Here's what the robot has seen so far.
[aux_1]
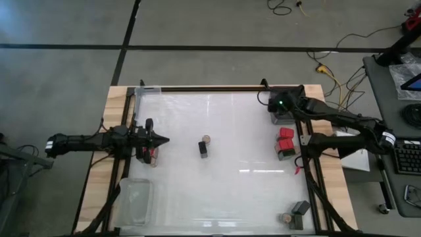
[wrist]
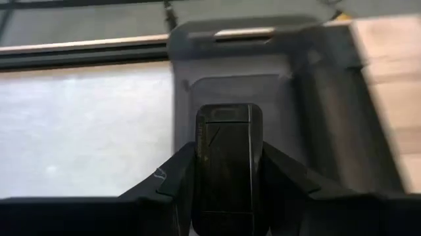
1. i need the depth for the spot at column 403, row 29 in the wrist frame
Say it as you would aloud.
Twenty-eight centimetres.
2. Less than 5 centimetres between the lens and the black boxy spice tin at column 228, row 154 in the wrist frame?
No.
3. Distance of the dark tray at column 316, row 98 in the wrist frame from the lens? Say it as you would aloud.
Twenty-three centimetres.
